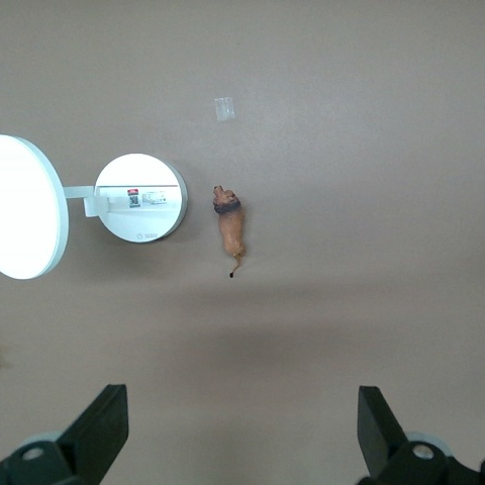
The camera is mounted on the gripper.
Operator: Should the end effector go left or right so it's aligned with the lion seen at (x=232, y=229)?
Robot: My answer: left.
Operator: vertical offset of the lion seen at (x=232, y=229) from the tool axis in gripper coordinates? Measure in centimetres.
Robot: Go 5.4 cm up.
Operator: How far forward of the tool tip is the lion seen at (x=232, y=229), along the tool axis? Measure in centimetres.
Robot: 34.7 cm in the pointing direction.
